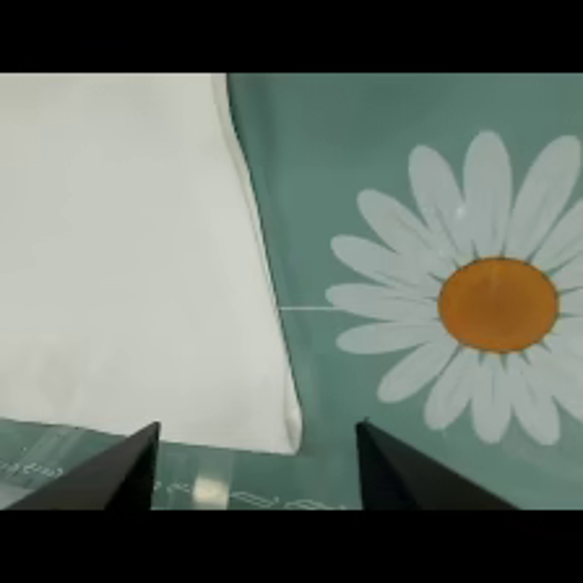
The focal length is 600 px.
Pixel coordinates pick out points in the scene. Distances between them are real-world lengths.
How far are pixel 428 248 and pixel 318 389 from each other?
0.261ft

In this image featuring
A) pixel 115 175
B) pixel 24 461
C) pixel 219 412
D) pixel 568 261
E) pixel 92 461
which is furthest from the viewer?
pixel 24 461

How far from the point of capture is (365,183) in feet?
0.655

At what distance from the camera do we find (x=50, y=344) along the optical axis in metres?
0.297

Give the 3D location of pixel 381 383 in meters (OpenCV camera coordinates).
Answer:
(0.052, 0.024, 0.241)

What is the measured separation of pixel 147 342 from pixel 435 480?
0.159 meters

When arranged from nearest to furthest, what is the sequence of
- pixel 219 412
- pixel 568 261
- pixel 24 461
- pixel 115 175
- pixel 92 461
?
1. pixel 92 461
2. pixel 568 261
3. pixel 115 175
4. pixel 219 412
5. pixel 24 461

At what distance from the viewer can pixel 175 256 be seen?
0.796 ft

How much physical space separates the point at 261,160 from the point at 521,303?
10.1 cm

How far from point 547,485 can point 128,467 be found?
0.566 feet

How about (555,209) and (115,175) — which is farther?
(115,175)

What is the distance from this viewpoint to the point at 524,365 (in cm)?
21.4

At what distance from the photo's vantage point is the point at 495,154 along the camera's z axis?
18.1cm

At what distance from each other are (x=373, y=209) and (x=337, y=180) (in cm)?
1.6

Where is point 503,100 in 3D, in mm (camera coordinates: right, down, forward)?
(72, -65, 173)

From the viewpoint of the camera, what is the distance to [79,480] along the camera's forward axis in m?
0.145

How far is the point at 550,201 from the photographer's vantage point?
18.2 centimetres

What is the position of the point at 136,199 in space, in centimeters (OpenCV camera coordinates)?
(-4.6, -5.0, 23.5)

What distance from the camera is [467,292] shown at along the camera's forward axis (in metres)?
0.207

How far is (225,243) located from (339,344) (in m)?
0.061

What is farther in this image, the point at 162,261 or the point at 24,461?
the point at 24,461

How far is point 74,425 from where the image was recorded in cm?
31.7

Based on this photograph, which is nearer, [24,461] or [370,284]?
[370,284]
